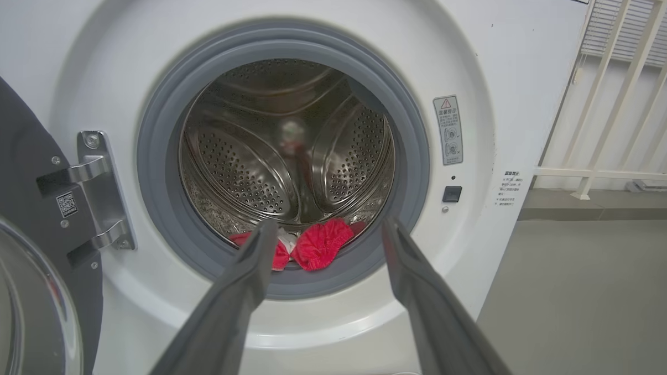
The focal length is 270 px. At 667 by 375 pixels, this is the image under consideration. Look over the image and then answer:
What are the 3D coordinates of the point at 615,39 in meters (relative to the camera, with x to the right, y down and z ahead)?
(1.324, -0.699, 1.224)

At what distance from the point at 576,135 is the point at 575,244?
24.06 inches

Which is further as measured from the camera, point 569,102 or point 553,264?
point 569,102

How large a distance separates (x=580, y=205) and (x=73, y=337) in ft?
6.34

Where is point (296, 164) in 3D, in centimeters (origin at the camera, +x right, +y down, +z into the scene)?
(-9.2, -5.6, 67.9)

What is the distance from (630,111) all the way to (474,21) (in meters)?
1.84

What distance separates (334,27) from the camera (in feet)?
0.86

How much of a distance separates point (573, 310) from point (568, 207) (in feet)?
2.70

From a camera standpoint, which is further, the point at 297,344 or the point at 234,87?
the point at 234,87

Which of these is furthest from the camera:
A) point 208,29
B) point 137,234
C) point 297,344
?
point 297,344

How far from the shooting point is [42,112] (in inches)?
9.23

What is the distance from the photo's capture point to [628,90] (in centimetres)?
128.8

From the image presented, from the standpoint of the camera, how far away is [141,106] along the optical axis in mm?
264

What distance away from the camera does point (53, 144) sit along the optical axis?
0.715 ft

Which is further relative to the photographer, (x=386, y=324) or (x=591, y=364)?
(x=591, y=364)

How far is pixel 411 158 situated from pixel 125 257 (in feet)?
1.21

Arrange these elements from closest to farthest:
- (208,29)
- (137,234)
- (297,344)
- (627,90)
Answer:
(208,29) < (137,234) < (297,344) < (627,90)

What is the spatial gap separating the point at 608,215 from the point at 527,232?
558 millimetres

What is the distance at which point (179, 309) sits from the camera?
1.162ft

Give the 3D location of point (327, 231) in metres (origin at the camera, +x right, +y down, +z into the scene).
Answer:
(-0.010, 0.075, 0.448)

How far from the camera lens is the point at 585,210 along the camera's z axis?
1.37 metres

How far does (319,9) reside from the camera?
0.835ft

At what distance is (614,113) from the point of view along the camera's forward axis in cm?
135.4
